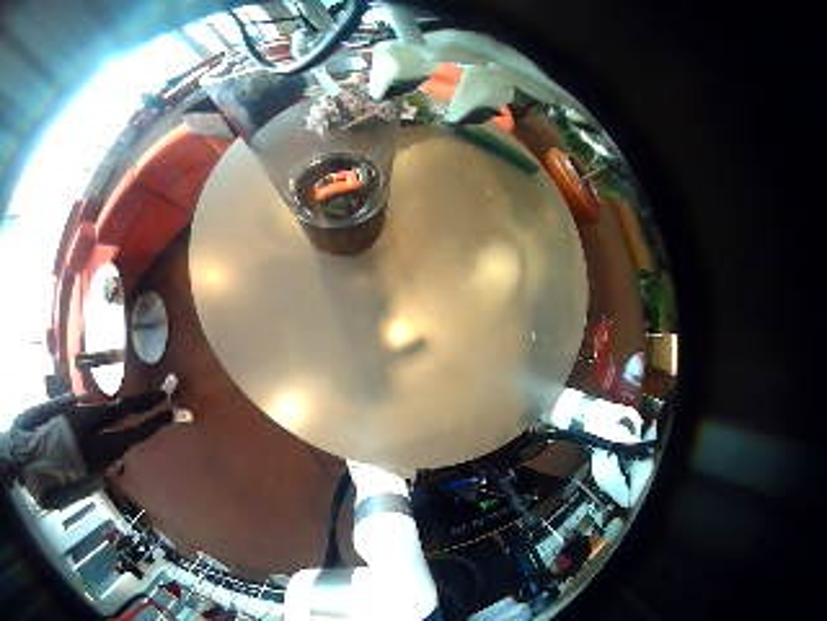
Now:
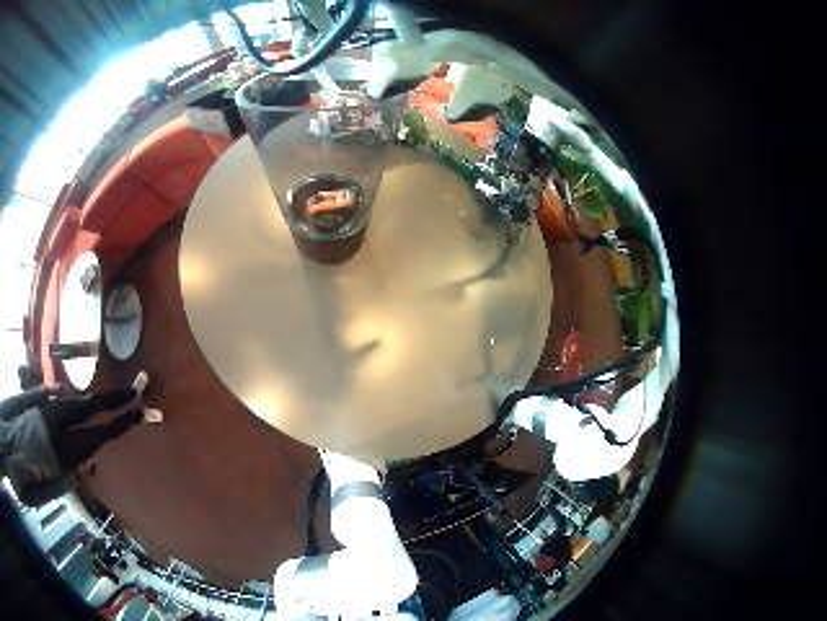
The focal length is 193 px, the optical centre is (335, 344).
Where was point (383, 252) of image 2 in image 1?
[407, 238]
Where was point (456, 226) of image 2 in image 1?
[482, 206]
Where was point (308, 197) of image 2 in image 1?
[315, 182]
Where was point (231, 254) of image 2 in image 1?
[243, 254]
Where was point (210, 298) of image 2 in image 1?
[225, 301]
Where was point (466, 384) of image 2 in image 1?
[504, 384]
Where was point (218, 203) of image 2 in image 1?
[226, 202]
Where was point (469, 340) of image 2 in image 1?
[507, 333]
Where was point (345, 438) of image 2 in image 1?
[371, 445]
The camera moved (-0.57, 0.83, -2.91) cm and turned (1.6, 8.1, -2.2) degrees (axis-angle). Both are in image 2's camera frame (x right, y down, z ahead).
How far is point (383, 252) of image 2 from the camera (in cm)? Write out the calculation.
Match in image 1: (407, 238)
Lens distortion: too large to triangulate
Depth: about 31.3 cm
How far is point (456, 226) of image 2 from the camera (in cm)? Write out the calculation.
Match in image 1: (482, 206)
Lens distortion: too large to triangulate
Depth: about 31.1 cm
